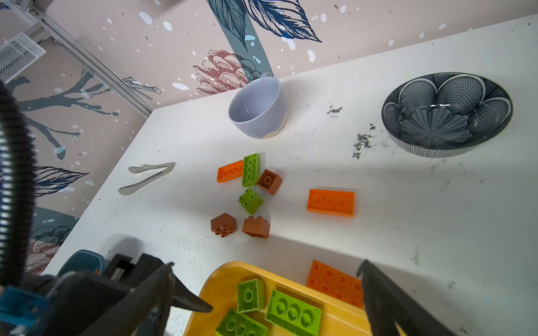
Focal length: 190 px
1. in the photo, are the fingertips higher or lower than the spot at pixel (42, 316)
higher
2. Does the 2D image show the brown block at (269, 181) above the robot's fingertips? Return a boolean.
true
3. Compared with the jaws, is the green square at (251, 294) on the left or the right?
left
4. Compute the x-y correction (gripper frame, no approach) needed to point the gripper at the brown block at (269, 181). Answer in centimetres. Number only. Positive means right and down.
0.6, 8.2
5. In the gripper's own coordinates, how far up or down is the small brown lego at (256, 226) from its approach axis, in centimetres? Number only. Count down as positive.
11.7
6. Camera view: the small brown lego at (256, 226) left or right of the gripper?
left
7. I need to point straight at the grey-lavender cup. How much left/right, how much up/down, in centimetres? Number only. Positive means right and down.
-0.4, -2.1
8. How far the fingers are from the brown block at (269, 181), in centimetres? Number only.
23.1
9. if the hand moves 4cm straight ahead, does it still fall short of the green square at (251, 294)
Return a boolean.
true
